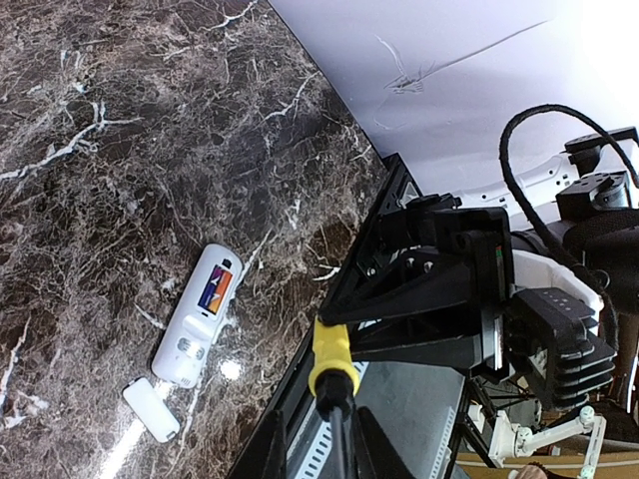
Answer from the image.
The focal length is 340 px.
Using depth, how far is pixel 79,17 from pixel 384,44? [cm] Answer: about 49.4 cm
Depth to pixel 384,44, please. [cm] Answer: about 54.3 cm
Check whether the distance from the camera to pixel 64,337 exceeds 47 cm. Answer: no
